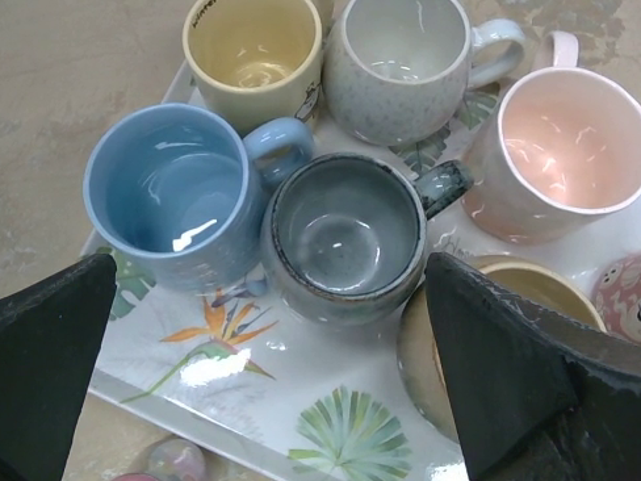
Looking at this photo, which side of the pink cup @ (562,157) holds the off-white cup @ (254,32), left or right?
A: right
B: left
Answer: B
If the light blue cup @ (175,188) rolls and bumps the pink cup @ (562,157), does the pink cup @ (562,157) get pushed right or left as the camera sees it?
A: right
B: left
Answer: A
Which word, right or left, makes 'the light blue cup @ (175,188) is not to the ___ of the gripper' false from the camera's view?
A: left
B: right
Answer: A
